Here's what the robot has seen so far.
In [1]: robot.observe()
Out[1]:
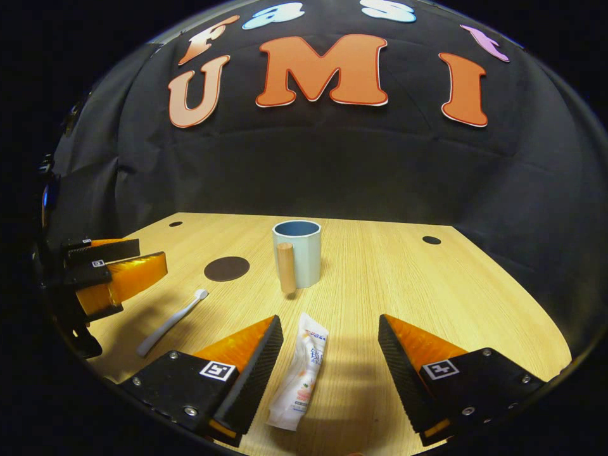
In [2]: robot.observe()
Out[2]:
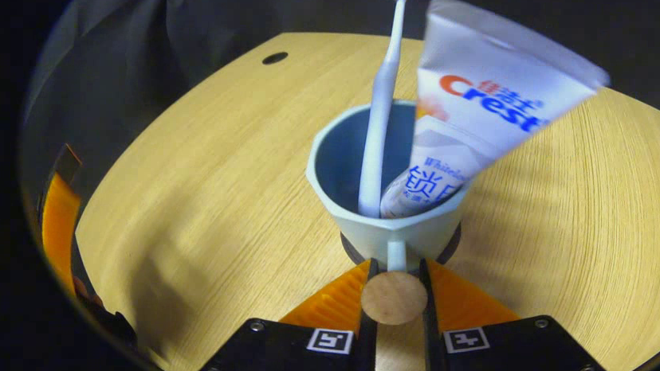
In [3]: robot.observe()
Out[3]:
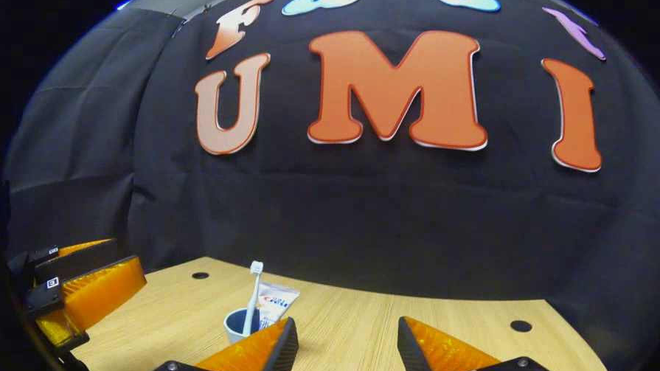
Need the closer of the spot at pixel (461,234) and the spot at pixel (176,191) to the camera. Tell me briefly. The spot at pixel (461,234).
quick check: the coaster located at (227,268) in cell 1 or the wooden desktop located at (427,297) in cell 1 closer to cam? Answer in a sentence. That's the wooden desktop.
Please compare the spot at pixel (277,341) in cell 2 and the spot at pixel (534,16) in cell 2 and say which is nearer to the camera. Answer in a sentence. That would be the spot at pixel (277,341) in cell 2.
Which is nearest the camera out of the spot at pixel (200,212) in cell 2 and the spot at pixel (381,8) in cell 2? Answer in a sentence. The spot at pixel (200,212) in cell 2 is closer to the camera.
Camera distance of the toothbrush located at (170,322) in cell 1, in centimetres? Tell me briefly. Around 21.7 centimeters.
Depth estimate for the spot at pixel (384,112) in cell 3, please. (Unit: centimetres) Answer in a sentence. The camera is 43.4 centimeters from the spot at pixel (384,112) in cell 3.
